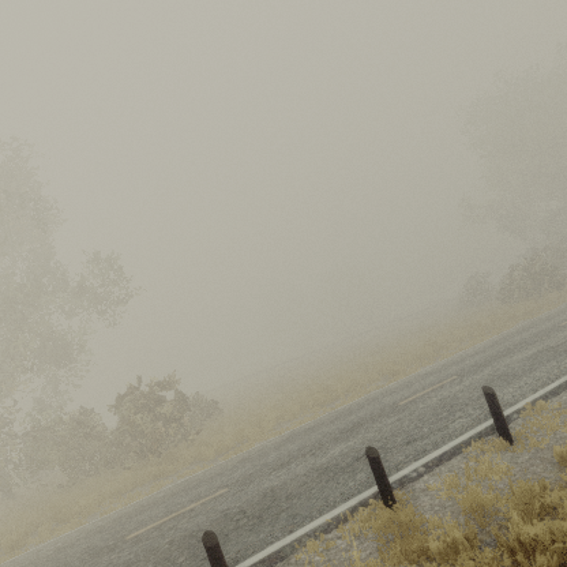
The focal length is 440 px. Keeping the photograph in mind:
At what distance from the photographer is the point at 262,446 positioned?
12952mm

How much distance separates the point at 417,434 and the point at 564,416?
8.87 ft

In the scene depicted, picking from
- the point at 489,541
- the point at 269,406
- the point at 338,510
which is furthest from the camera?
the point at 269,406

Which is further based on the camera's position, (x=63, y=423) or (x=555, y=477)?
(x=63, y=423)

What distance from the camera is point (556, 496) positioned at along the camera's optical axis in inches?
176

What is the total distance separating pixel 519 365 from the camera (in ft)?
36.8

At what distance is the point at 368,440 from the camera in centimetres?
933

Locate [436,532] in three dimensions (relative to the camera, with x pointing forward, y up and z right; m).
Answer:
(5.13, -3.18, 1.95)

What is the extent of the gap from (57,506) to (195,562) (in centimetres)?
938

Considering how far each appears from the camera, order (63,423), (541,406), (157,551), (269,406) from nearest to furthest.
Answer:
(157,551) → (541,406) → (63,423) → (269,406)

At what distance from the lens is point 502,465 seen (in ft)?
21.0

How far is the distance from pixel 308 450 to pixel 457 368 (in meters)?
6.24

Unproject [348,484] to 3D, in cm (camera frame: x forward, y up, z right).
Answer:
(738, -363, 116)

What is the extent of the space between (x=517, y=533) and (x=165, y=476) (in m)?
13.0

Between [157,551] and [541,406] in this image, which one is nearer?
[157,551]

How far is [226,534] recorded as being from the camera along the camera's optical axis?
22.9 ft

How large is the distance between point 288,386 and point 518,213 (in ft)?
89.5

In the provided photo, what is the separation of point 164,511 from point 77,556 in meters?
1.85

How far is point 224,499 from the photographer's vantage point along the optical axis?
879 centimetres
